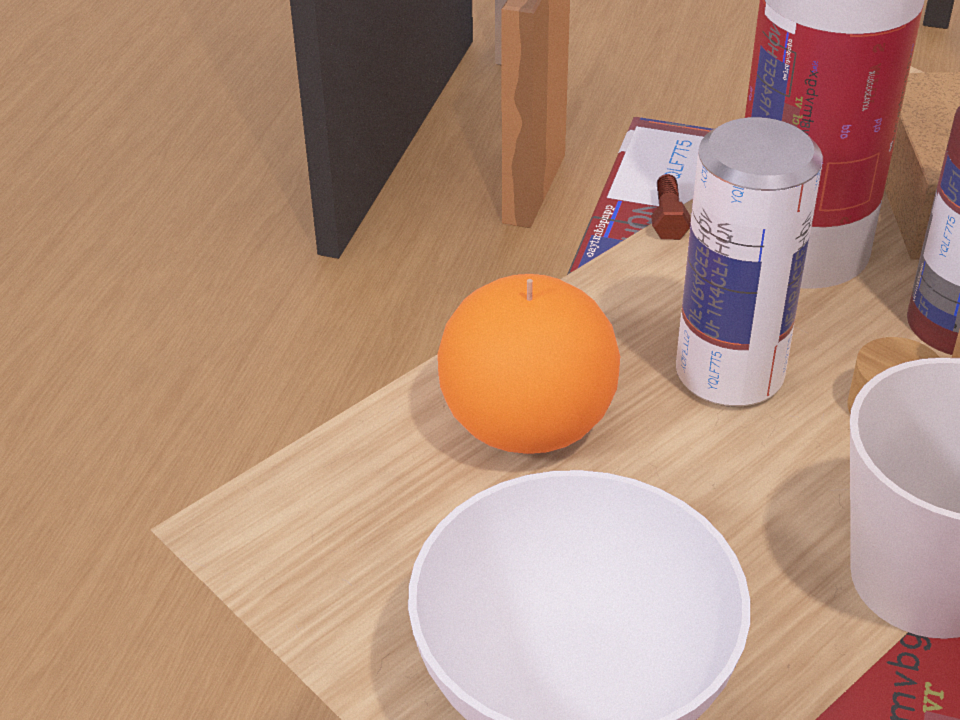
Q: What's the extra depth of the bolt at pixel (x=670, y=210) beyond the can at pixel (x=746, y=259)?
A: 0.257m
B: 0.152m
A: B
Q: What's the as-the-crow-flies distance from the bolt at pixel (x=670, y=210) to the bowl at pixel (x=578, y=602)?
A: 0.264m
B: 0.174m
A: A
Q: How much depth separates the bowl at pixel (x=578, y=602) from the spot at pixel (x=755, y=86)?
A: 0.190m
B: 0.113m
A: B
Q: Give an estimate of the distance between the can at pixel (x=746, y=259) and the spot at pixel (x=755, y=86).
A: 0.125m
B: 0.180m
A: A
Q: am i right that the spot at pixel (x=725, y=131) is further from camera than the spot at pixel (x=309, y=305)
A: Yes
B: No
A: B
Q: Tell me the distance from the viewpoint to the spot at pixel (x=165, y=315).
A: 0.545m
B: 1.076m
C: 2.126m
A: C
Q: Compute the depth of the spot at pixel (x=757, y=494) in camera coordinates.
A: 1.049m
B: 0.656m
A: B
